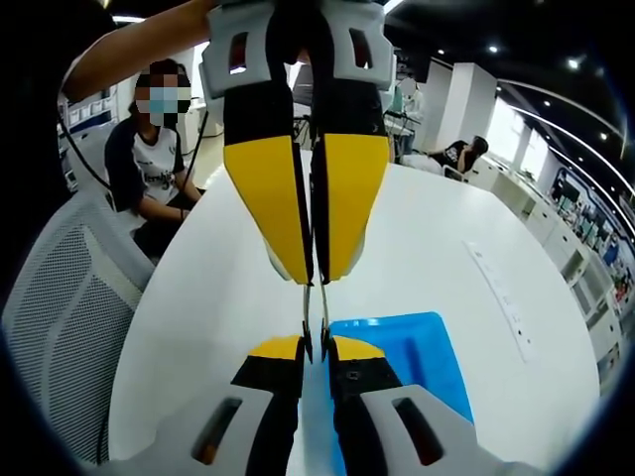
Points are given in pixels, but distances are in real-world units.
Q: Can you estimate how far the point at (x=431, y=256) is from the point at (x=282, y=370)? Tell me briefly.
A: Just about 34.5 cm.
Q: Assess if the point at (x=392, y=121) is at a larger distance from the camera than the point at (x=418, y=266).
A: Yep.
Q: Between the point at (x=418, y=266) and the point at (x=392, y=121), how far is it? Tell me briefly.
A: Somewhere around 216.3 cm.
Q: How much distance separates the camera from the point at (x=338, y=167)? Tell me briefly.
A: I'd say 6.0 cm.
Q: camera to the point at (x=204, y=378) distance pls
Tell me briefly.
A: The depth is 15.2 cm.
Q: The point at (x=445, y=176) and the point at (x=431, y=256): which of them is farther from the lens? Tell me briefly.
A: The farther one is the point at (x=445, y=176).
